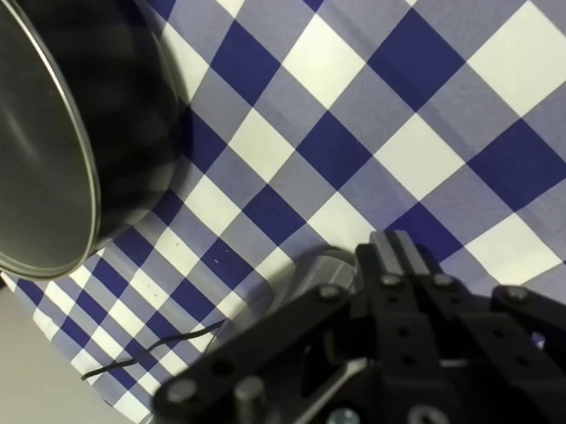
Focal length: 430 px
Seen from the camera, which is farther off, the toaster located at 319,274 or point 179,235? point 179,235
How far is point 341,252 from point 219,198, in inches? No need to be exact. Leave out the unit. 5
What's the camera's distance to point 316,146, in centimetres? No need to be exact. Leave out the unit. 31
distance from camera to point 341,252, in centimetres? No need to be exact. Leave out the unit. 34
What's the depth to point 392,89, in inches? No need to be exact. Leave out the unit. 11
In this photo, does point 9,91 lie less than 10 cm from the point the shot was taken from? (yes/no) No.
